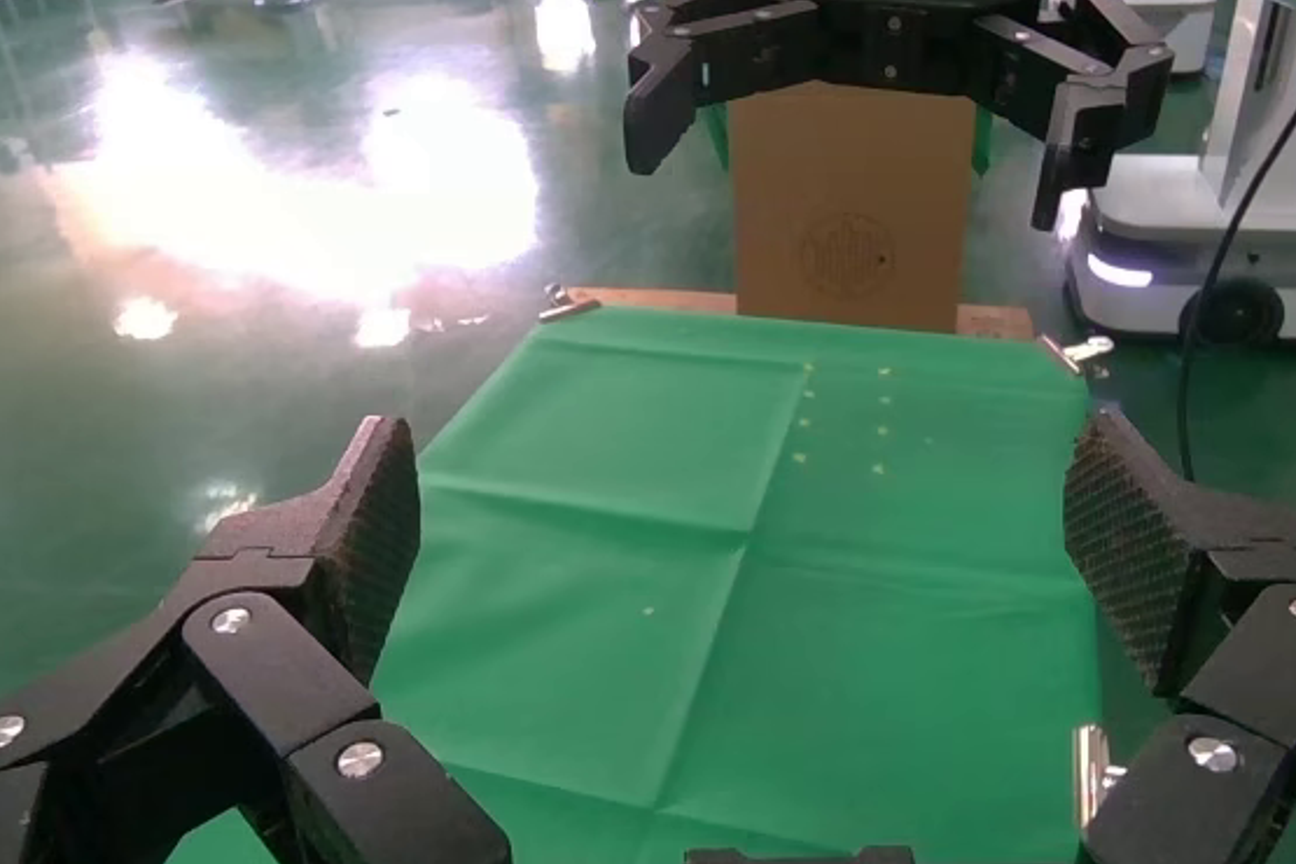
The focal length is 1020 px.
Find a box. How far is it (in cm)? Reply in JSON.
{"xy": [848, 159], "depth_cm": 165.9}
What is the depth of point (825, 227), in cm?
173.2
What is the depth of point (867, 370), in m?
1.036
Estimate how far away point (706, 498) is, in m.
0.865
